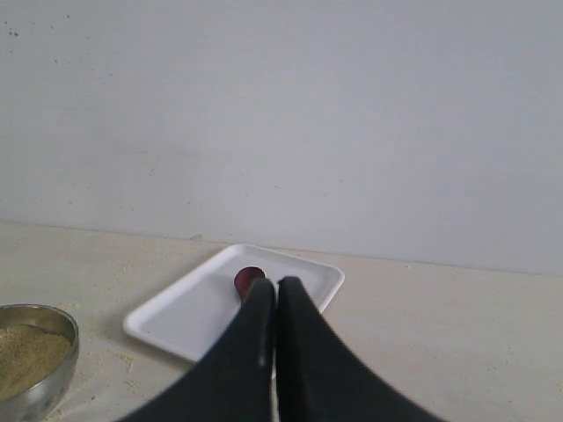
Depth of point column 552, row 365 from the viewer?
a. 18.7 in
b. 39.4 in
a. 18.7 in
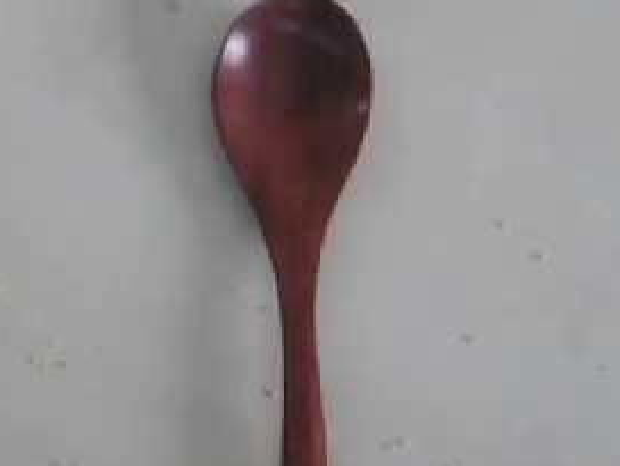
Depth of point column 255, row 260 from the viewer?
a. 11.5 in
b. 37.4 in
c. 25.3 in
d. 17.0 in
a. 11.5 in
